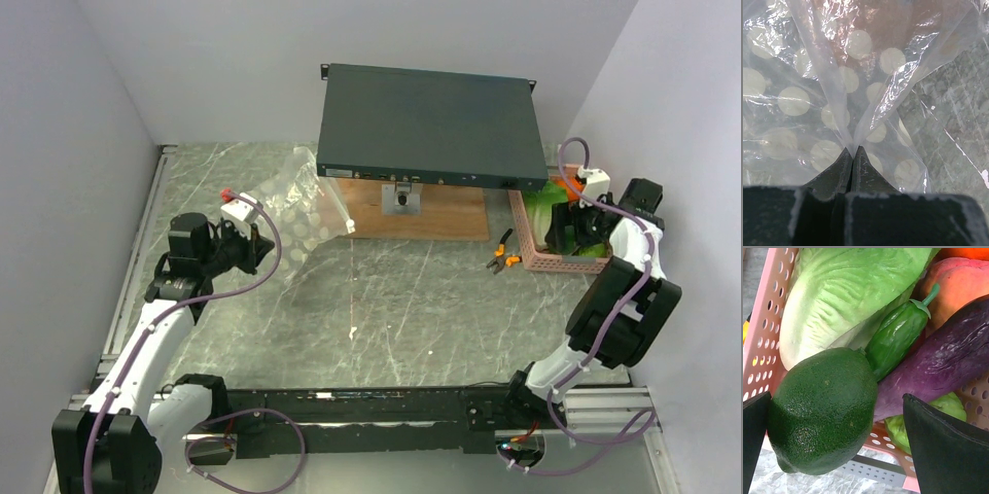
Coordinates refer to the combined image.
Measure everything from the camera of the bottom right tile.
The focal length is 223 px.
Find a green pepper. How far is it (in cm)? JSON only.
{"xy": [896, 335], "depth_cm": 16.1}
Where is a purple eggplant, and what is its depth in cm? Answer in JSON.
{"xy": [956, 346], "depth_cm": 14.8}
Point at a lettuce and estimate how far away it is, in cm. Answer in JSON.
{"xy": [843, 294], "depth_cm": 14.5}
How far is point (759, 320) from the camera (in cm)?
16.0
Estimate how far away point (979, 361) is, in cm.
14.5
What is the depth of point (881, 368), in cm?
17.2
